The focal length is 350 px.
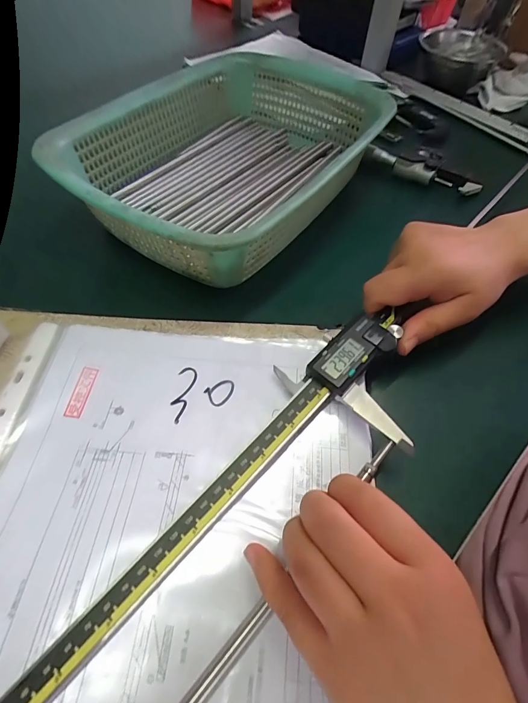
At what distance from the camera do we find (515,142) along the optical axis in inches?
17.33

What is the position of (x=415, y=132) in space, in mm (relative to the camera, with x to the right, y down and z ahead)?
(193, -279, 446)

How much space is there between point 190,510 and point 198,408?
0.06 metres

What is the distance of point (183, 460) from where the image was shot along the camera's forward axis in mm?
208

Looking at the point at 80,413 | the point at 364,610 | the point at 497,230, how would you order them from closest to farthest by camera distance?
the point at 364,610, the point at 80,413, the point at 497,230

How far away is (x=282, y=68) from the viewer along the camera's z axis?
0.38 meters

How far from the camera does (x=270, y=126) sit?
0.42 metres

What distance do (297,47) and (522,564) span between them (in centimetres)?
75.7

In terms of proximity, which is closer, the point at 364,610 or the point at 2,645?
the point at 364,610

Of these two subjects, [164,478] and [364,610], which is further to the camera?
[164,478]

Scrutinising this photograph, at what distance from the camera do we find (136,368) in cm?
24.0

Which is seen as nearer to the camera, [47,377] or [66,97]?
[47,377]

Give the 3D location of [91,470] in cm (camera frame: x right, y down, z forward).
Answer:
(-10.0, 6.9, 20.3)

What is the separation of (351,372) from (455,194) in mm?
286

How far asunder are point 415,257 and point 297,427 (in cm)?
14.0

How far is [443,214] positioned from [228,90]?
283 millimetres

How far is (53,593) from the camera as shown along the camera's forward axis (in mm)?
170

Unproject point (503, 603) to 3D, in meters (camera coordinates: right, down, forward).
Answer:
(0.166, 0.175, 0.243)

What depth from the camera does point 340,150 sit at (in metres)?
0.39

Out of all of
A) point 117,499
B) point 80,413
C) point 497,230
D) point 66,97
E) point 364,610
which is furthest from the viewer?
point 66,97

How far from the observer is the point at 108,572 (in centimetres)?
17.4

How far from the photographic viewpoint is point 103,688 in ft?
0.50
